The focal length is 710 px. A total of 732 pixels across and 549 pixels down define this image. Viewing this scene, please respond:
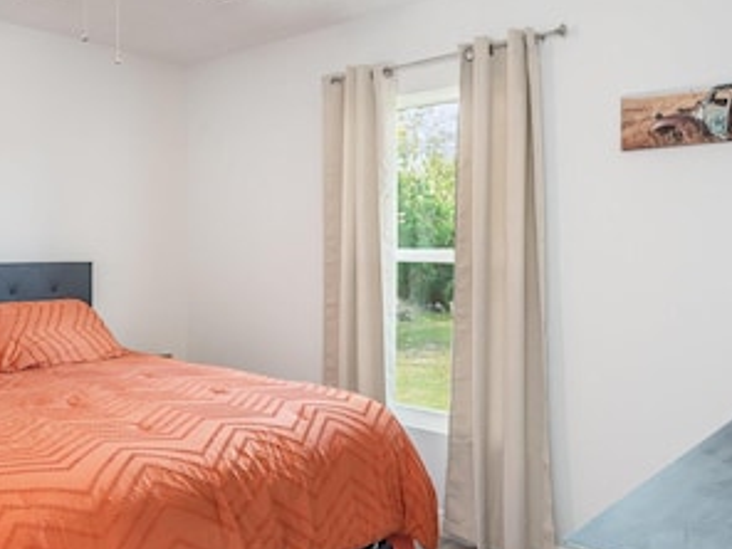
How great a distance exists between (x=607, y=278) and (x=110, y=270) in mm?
2755

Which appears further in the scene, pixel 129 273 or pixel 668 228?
pixel 129 273

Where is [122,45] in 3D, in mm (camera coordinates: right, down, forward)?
(-1455, -1367, 3992)

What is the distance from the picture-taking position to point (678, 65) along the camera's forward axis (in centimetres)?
281

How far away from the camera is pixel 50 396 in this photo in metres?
2.52

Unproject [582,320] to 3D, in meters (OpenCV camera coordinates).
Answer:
(0.86, 0.18, 3.06)

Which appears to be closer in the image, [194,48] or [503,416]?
[503,416]

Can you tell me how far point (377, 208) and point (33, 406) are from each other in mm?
1886

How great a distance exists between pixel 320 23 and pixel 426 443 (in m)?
2.24

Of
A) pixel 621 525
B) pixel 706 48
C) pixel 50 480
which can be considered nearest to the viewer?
pixel 621 525

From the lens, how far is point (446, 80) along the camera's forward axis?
11.2 ft

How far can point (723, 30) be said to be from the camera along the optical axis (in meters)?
2.71

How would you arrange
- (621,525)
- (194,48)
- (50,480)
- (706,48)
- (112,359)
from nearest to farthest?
(621,525), (50,480), (706,48), (112,359), (194,48)

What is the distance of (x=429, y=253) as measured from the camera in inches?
143

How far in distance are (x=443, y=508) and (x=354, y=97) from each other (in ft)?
6.65

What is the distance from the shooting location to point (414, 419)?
146 inches

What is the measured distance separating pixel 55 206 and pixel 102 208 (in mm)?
304

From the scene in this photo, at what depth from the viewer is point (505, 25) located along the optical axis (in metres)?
3.20

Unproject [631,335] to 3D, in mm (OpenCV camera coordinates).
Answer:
(1012, 226, 2956)

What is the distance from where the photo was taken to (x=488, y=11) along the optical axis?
3248 mm

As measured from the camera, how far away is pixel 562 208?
3.10m

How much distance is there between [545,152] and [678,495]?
1.92 meters

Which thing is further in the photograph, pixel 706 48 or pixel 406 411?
pixel 406 411
